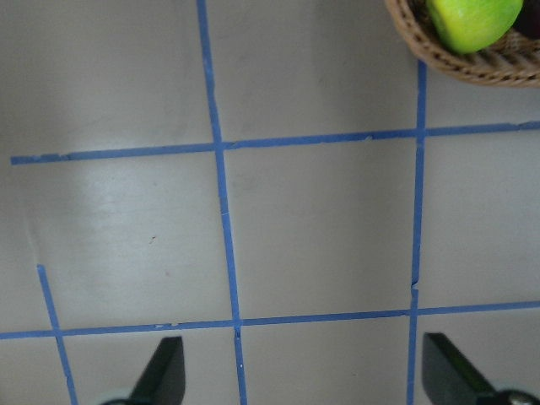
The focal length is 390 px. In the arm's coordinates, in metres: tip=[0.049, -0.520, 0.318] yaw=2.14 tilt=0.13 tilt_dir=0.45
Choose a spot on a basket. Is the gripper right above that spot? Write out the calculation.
Basket: at (509, 63)
Going straight down, the gripper lands at: (286, 192)
Offset right in the image: about 0.228 m
Offset up in the image: about 0.140 m
Image right, in the arm's axes = (cos(yaw), sin(yaw)) = (cos(2.14), sin(2.14)) = (-0.539, 0.842)
Image up, in the arm's axes = (-sin(yaw), cos(yaw)) = (-0.842, -0.539)
Move = offset right * image right + offset up * image up = 0.228 * (-0.539, 0.842) + 0.140 * (-0.842, -0.539) = (-0.241, 0.117) m
Goal = tip + move = (0.049, -0.520) + (-0.241, 0.117) = (-0.192, -0.403) m
Distance to move = sqrt((-0.241)^2 + 0.117^2) = 0.268 m
Lined up (within 0.02 m)? 0.268 >= 0.02, so no
